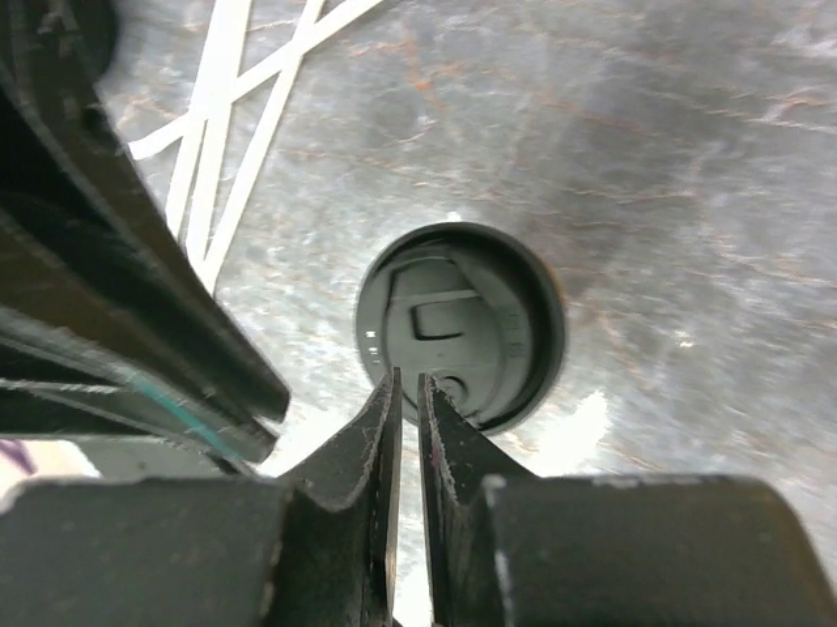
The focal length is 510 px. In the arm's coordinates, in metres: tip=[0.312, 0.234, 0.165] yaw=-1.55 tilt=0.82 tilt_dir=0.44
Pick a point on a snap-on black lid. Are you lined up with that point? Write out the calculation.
Snap-on black lid: pixel (461, 306)
Going straight down, the gripper lands at: (463, 353)
Gap right in the image ≈ -0.001 m
Gap up in the image ≈ 0.018 m
Image right, in the arm's axes = (cos(yaw), sin(yaw)) = (cos(-1.55), sin(-1.55)) = (0.021, -1.000)
Image up, in the arm's axes = (-sin(yaw), cos(yaw)) = (1.000, 0.021)
Move = gap right × image right + gap up × image up = -0.001 × (0.021, -1.000) + 0.018 × (1.000, 0.021) = (0.018, 0.001) m
Goal = tip + move = (0.312, 0.234) + (0.018, 0.001) = (0.330, 0.235) m
Length of the move = √(0.018² + 0.001²) = 0.018 m
Lined up (within 0.02 m)? 0.018 < 0.02, so yes
